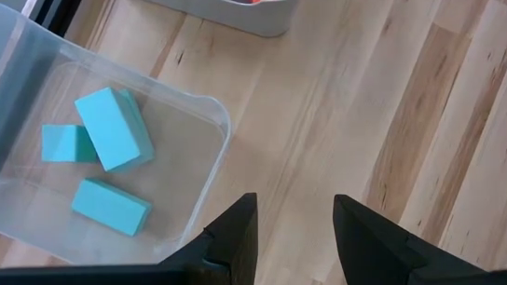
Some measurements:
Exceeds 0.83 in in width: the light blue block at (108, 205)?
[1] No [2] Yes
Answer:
2
